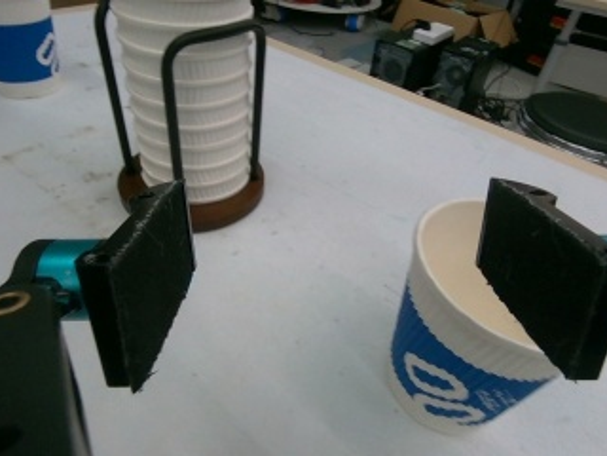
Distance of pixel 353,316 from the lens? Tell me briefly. The range from the camera to pixel 353,316 is 24 centimeters.
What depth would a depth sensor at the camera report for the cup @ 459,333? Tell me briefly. The cup @ 459,333 appears at a camera distance of 15 centimeters.
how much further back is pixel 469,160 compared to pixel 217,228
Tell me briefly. Behind pixel 217,228, at a greater camera distance, sits pixel 469,160, by 11 centimeters.
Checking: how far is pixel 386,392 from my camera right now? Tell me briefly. The z-distance from the camera to pixel 386,392 is 21 centimeters.
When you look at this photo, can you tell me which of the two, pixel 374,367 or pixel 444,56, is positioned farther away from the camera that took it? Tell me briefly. Measured from the camera, the farther of pixel 374,367 and pixel 444,56 is pixel 444,56.
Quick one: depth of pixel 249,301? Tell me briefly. Looking through the camera, pixel 249,301 is about 24 centimeters away.
